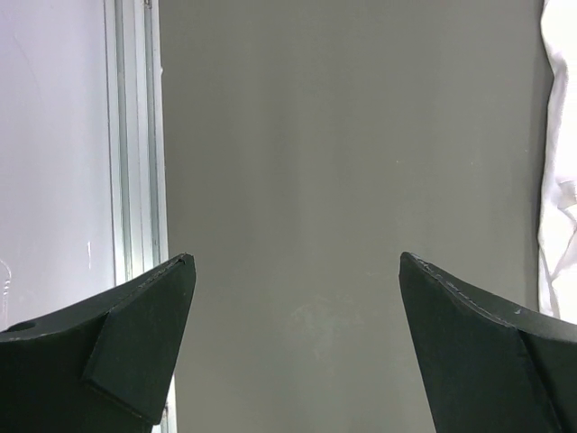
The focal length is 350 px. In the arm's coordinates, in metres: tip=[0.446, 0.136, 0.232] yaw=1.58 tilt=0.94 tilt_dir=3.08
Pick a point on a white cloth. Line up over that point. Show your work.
White cloth: at (557, 238)
Going straight down, the gripper lands at: (278, 248)
Error right in the picture ≈ 0.299 m
Error up in the picture ≈ 0.009 m
Picture right, in the arm's axes = (cos(yaw), sin(yaw)) = (cos(1.58), sin(1.58)) = (-0.009, 1.000)
Picture up, in the arm's axes = (-sin(yaw), cos(yaw)) = (-1.000, -0.009)
Move = error right × picture right + error up × picture up = 0.299 × (-0.009, 1.000) + 0.009 × (-1.000, -0.009) = (-0.012, 0.299) m
New position = tip + move = (0.446, 0.136) + (-0.012, 0.299) = (0.434, 0.435) m
Length of the move = √((-0.012)² + 0.299²) = 0.299 m
Lined up already (within 0.02 m)? 0.299 ≥ 0.02, so no
